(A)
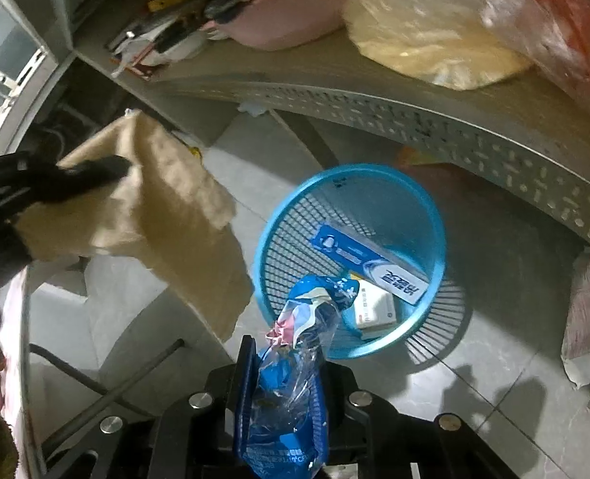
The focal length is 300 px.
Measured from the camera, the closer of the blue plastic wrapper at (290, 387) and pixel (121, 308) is the blue plastic wrapper at (290, 387).
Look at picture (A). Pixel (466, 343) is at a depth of 401 millimeters.
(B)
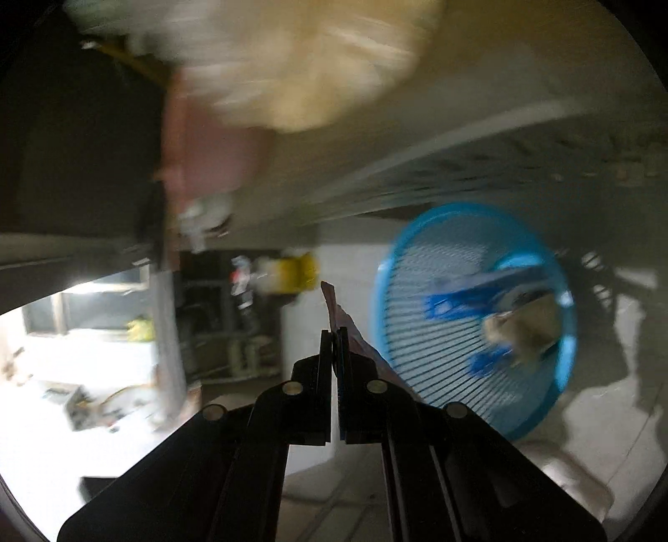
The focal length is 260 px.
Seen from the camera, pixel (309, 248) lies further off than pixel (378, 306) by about 754 millimeters.
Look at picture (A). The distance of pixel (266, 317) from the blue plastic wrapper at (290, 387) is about 282 millimeters.
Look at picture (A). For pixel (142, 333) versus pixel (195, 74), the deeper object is pixel (142, 333).
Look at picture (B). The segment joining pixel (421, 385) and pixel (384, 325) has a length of 94 millimeters.
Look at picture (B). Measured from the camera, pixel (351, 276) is 804 millimeters away.
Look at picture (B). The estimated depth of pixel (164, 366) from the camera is 1038 millimeters.
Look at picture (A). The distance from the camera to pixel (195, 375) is 659 millimeters.
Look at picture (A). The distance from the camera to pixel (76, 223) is 138 millimeters.
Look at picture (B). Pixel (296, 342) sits 1351 millimeters from the camera.
